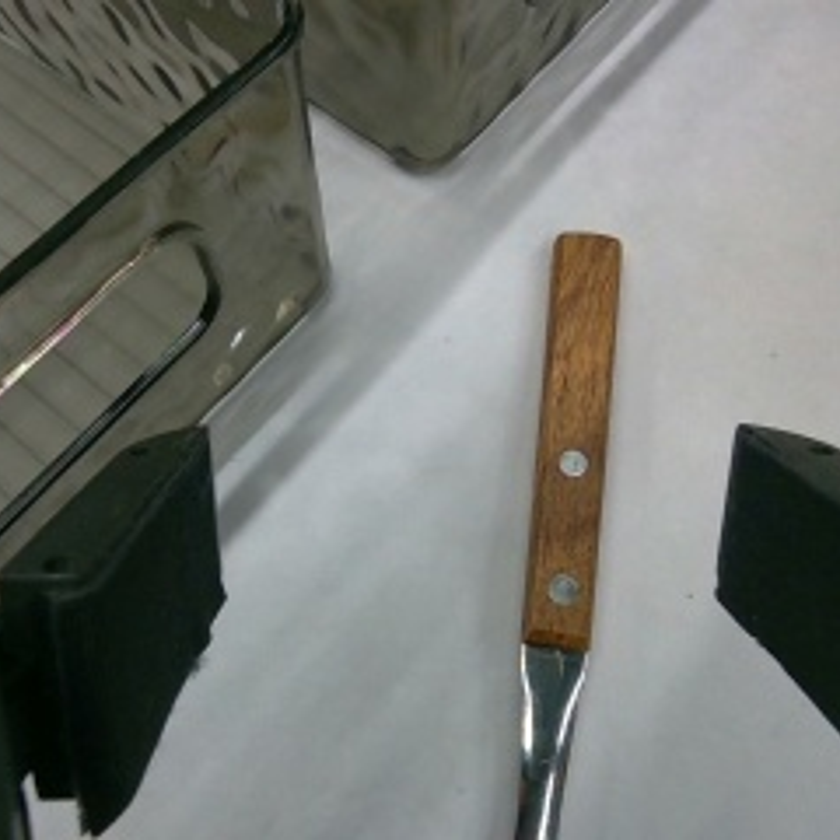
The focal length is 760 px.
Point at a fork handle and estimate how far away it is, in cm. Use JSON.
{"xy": [575, 435], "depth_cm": 16.3}
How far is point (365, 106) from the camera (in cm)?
19.3
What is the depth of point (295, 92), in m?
0.129
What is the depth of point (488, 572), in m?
0.163
